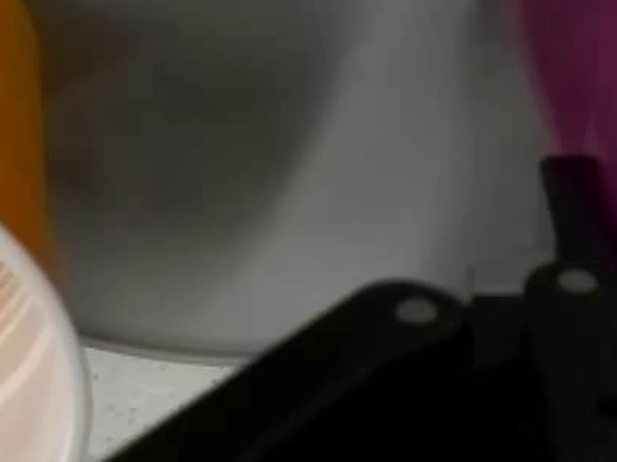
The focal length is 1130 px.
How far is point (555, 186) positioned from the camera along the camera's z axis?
15.1 cm

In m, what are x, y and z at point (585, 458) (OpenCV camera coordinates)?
(0.022, 0.018, 0.091)

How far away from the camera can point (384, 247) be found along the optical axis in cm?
29.8

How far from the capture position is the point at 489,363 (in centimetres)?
12.1

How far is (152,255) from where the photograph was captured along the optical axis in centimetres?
29.5

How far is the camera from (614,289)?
118 millimetres

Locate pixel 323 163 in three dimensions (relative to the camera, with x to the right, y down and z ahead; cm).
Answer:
(0.4, -1.7, 28.2)

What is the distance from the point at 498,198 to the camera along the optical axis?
29.0 cm

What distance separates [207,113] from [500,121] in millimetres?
72

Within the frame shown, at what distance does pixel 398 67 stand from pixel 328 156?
30 millimetres

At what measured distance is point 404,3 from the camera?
258mm

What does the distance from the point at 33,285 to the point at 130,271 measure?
144mm

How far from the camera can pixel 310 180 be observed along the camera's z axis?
28.5 centimetres

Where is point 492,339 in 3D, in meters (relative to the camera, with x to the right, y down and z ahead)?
(0.020, 0.012, 0.124)

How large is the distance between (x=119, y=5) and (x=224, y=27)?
0.024 m

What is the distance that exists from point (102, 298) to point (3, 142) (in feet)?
0.411

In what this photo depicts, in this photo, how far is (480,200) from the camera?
0.290 metres
